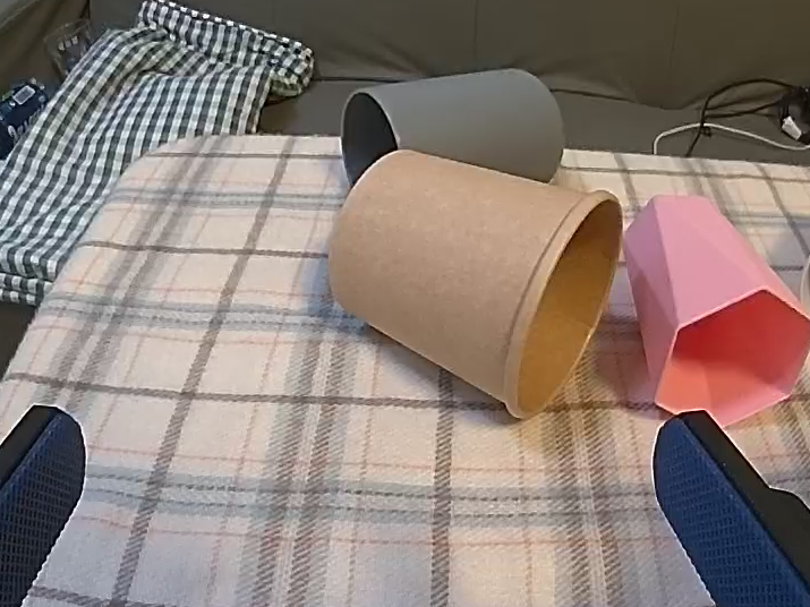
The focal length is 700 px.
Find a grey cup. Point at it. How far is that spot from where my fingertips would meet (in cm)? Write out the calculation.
Where the fingertips would meet: pixel (364, 398), depth ≈ 13.1 cm
Grey cup: pixel (459, 120), depth ≈ 32.8 cm
Ahead = object depth - fingertip depth = 32.8 - 13.1 = 19.7 cm
Right of the fingertips ≈ 4.5 cm
Down from the fingertips ≈ -8.1 cm
Distance = sqrt(ahead^2 + right^2 + down^2) = sqrt(19.7^2 + 4.5^2 + (-8.1)^2) = 21.8 cm
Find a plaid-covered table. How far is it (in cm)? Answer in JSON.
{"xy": [278, 574], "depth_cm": 19.8}
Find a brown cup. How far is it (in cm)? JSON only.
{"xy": [471, 292], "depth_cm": 22.5}
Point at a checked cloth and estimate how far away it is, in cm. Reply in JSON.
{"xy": [130, 133], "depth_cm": 74.8}
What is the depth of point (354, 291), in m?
0.265
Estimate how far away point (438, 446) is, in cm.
24.4
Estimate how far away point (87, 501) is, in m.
0.215
